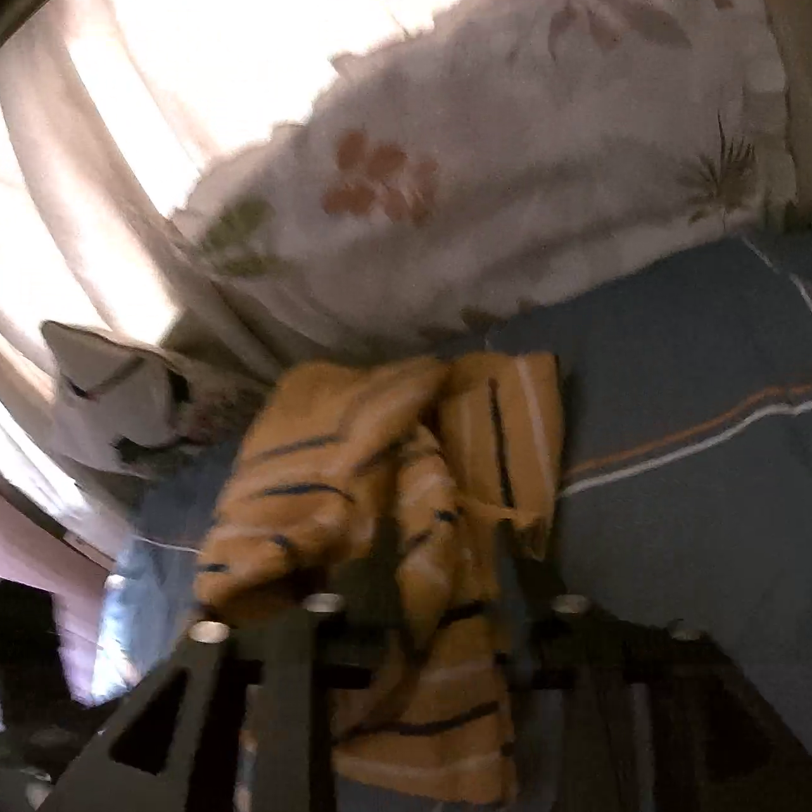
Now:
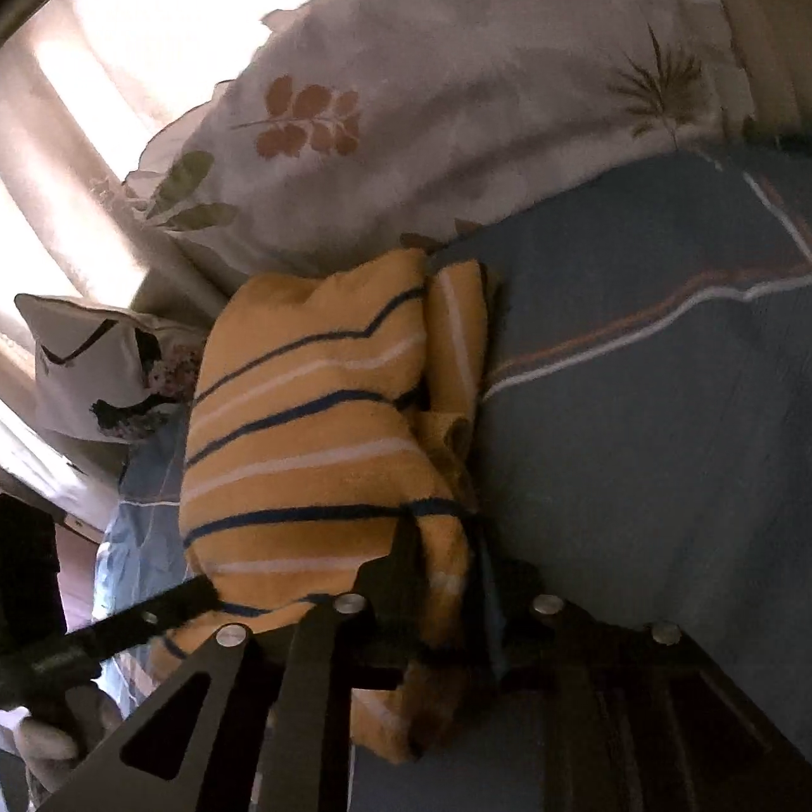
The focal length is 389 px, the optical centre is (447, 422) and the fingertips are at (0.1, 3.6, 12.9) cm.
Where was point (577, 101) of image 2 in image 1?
[648, 192]
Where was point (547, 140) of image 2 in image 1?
[614, 227]
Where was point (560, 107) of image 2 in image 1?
[632, 196]
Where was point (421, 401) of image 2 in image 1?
[508, 495]
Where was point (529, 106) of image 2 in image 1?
[604, 193]
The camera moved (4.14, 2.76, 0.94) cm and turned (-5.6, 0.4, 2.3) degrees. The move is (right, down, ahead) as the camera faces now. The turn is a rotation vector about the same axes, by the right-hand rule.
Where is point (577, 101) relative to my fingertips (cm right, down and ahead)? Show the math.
Same point in image 1: (648, 192)
Lens distortion: too large to triangulate
Depth ≈ 17.3 cm
Right of the camera ≈ 8.3 cm
Down from the camera ≈ -20.4 cm
Offset = (right, down, depth) - fingertips = (8.3, -20.4, 17.3) - (0.1, 3.6, 12.9) = (8.2, -24.0, 4.4) cm
Between the fingers? no
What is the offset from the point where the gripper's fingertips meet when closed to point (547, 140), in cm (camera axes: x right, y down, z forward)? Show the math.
Same point in image 1: (614, 227)
Lens distortion: too large to triangulate
Depth ≈ 20.1 cm
Right of the camera ≈ 6.6 cm
Down from the camera ≈ -18.7 cm
Offset = (right, down, depth) - fingertips = (6.6, -18.7, 20.1) - (0.1, 3.6, 12.9) = (6.5, -22.3, 7.2) cm
Between the fingers? no
